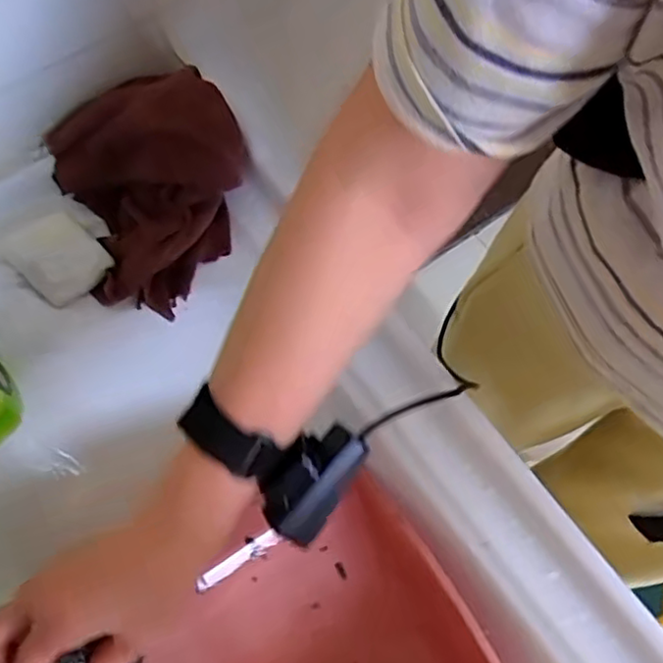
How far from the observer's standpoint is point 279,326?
0.324 meters

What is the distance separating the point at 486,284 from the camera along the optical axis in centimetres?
59.9

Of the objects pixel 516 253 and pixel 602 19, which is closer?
pixel 602 19

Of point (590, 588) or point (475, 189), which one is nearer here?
point (475, 189)

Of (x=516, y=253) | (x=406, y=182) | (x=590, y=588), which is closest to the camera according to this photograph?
(x=406, y=182)

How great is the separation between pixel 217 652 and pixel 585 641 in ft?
0.818

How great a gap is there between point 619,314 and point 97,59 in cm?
41.6

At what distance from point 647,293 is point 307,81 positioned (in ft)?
1.361

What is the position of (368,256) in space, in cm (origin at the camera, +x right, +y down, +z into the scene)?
(1.8, -3.7, 31.6)

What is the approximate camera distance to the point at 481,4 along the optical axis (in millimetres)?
219

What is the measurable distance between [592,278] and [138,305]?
338 millimetres

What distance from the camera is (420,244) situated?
32.4cm

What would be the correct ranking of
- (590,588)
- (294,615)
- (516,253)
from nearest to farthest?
(590,588) → (294,615) → (516,253)

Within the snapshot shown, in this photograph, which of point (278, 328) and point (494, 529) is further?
point (494, 529)

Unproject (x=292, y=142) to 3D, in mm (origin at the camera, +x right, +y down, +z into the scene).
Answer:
(-42, -203, 699)

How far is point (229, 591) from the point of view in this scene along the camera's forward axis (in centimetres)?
47.1

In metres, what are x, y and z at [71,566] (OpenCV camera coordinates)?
(-0.147, 0.132, 0.365)

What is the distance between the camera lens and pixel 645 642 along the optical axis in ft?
1.362

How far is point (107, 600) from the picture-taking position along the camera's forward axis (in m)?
0.347

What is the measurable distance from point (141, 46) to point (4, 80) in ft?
0.342

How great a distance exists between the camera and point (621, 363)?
0.416 m

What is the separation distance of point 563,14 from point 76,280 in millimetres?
405

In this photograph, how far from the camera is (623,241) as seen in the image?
0.390 meters
